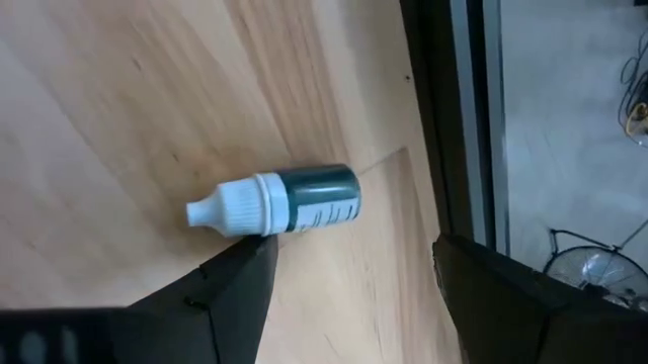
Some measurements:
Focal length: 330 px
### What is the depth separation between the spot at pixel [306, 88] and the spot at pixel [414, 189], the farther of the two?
roughly 4.4 cm

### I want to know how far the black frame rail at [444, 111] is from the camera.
roughly 14.0 cm

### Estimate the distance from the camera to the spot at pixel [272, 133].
roughly 10.6 cm

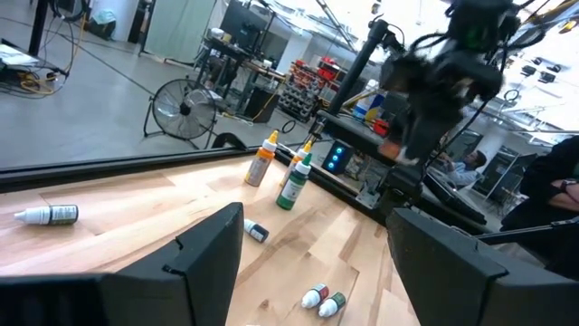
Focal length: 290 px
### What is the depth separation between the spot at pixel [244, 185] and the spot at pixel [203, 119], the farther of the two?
roughly 219.4 cm

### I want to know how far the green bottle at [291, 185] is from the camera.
roughly 57.3 cm

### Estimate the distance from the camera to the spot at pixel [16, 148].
roughly 177.4 cm

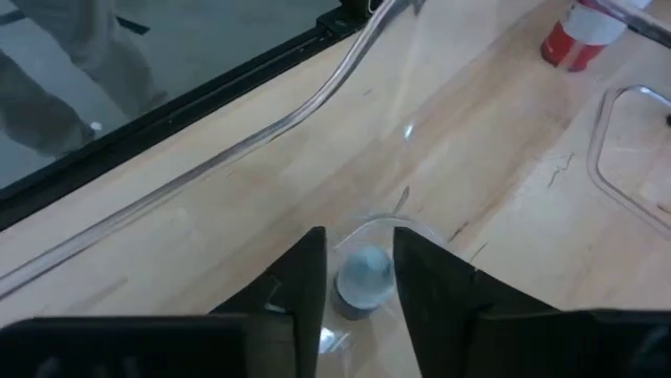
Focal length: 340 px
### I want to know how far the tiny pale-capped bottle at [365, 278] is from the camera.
roughly 12.4 cm

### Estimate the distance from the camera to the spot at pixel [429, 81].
roughly 21.2 cm

